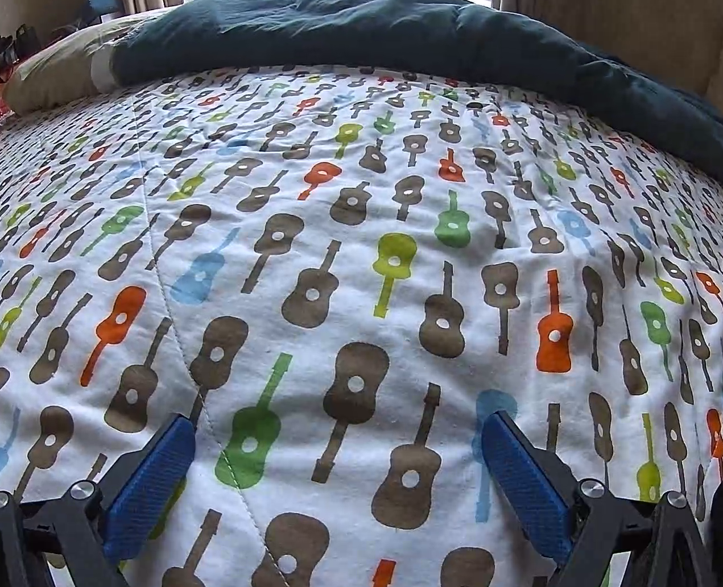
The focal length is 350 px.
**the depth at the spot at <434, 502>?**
0.085 metres

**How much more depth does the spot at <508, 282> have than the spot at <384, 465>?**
0.051 metres

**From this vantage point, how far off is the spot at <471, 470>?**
0.092 metres

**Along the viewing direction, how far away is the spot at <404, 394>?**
0.108 metres

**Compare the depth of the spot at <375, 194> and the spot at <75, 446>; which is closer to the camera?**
The spot at <75, 446>

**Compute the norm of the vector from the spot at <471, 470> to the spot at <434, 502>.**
0.015 metres

